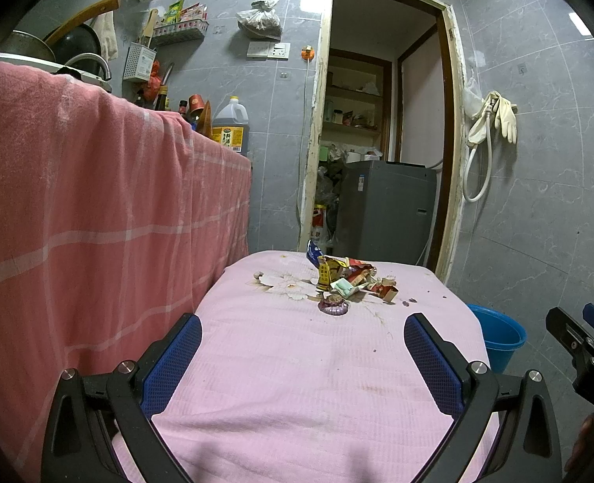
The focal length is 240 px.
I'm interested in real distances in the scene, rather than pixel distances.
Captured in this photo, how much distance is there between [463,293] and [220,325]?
3.898 feet

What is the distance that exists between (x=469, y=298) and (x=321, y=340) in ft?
3.513

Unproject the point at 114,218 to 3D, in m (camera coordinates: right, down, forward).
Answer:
(-0.149, -0.020, 0.155)

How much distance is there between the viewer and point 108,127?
122 millimetres

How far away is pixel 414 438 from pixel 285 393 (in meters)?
0.124

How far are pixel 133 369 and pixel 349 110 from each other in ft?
8.014

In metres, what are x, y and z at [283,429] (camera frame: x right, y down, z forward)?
(-0.012, 0.148, 0.148)

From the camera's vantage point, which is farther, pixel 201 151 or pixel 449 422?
pixel 201 151

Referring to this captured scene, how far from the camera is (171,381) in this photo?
7.4 cm

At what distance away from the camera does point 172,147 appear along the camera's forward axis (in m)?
0.220

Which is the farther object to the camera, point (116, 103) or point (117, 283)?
point (117, 283)

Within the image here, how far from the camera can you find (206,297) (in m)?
0.358

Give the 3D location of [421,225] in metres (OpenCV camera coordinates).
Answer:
(0.773, -0.102, 1.359)

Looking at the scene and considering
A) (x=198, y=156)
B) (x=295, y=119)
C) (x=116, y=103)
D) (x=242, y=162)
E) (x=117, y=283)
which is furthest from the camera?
(x=295, y=119)

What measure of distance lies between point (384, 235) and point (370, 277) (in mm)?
1015

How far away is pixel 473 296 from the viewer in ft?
2.984

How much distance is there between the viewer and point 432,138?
4.441ft

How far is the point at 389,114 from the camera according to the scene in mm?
1942

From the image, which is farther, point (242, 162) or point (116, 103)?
point (242, 162)

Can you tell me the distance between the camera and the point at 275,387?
0.194m

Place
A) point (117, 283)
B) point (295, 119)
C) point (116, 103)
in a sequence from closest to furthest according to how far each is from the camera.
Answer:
point (116, 103) → point (117, 283) → point (295, 119)

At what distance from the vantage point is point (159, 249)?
243 millimetres

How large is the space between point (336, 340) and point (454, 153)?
44.19 inches
